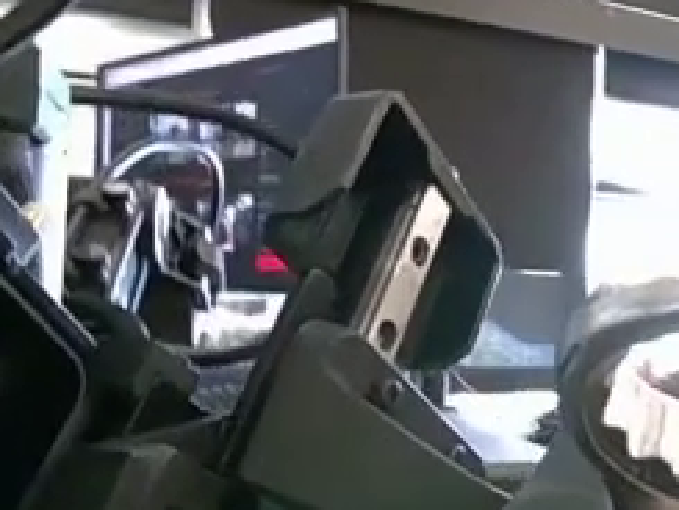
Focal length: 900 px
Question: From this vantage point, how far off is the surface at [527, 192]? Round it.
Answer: 3.4 m.

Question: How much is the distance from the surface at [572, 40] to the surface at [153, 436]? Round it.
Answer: 3.5 m.

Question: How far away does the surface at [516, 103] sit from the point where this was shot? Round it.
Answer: 3.4 m.

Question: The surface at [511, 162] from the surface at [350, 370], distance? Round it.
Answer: 3.3 m.

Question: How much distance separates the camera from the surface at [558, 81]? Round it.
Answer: 3.4 m.

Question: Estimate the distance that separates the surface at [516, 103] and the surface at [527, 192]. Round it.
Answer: 0.3 m.

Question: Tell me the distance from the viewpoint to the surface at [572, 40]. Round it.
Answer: 3.4 m.

